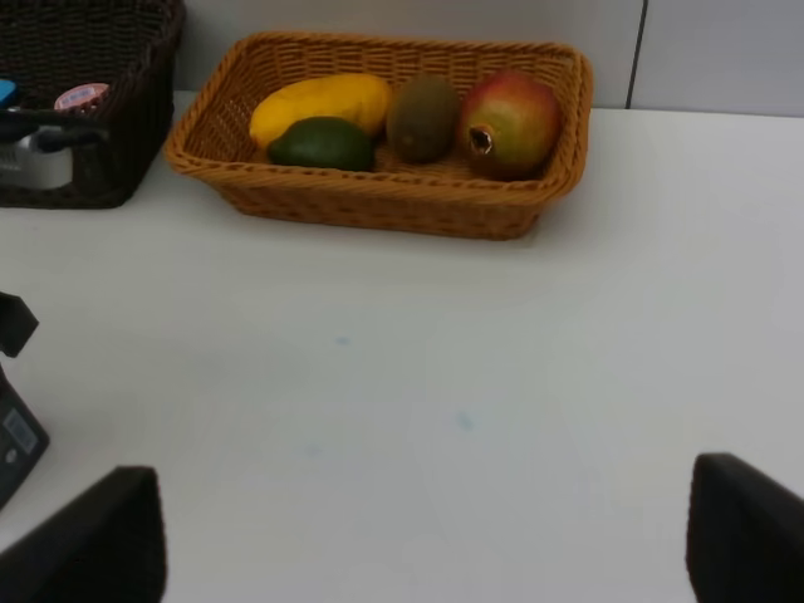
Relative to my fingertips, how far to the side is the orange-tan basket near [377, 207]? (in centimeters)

Best guess: 1.9 cm to the left.

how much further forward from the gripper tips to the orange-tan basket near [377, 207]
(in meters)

Still 0.433 m.

